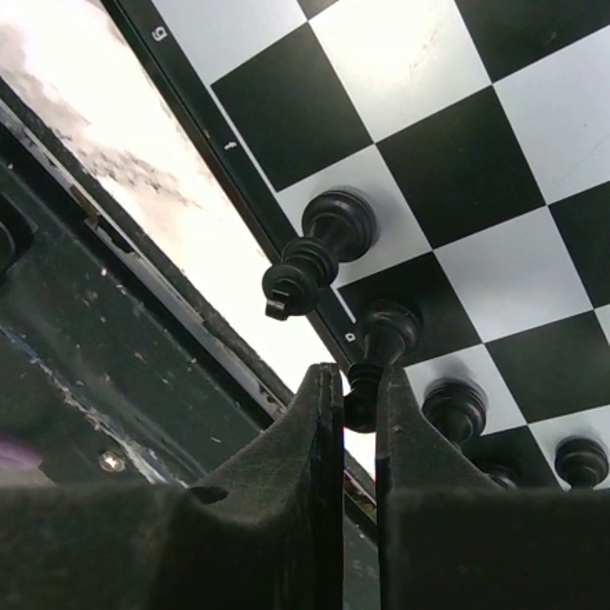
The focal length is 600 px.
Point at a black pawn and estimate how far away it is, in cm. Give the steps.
Location: (580, 458)
Opposite edges: (555, 463), (609, 463)
Size in pixels = 609 - 555 = 54 px
Physical size: about 1.5 cm
Depth = focal length * physical size / size in pixels = 600 * 1.5 / 54 = 16.7 cm
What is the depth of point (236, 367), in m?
0.229
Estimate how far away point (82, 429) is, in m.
0.257
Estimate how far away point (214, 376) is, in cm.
23.1
